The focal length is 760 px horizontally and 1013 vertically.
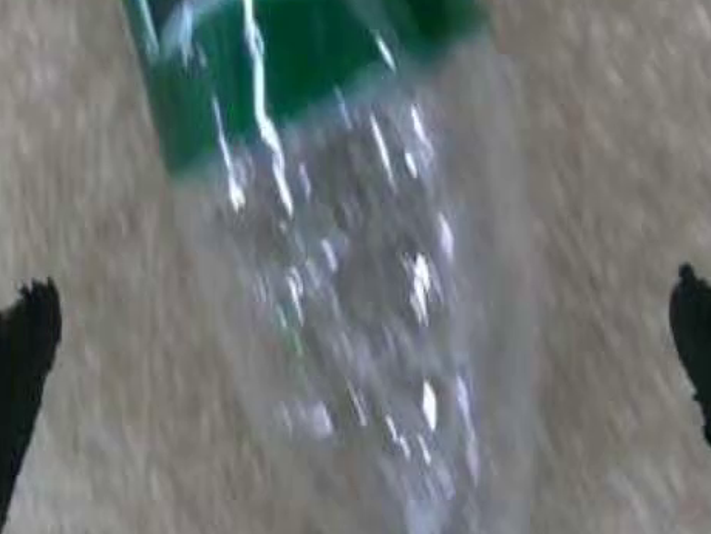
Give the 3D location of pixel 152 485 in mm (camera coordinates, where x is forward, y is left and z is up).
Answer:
(175, 48, -39)

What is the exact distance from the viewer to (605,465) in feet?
0.592

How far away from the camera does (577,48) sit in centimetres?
17.8

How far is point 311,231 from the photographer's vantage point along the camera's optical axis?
0.404 ft

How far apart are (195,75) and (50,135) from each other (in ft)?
0.225

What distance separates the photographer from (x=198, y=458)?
6.90 inches

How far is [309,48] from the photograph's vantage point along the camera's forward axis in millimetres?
118

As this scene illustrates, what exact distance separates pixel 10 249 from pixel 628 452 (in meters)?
0.149

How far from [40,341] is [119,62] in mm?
75

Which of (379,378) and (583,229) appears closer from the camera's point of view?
(379,378)

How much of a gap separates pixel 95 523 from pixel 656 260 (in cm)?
13.9

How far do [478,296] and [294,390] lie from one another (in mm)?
34

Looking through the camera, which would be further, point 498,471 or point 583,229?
point 583,229

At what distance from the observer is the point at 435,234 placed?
12.6 centimetres

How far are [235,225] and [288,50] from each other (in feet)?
0.075

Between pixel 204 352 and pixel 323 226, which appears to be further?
pixel 204 352

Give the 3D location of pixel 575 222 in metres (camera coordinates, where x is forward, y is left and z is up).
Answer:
(0.179, -0.050, 0.008)

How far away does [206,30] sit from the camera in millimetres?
120

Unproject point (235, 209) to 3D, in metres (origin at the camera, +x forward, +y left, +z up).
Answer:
(0.124, 0.020, 0.007)

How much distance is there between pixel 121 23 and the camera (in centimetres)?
17.4

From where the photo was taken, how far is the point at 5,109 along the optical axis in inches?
6.81
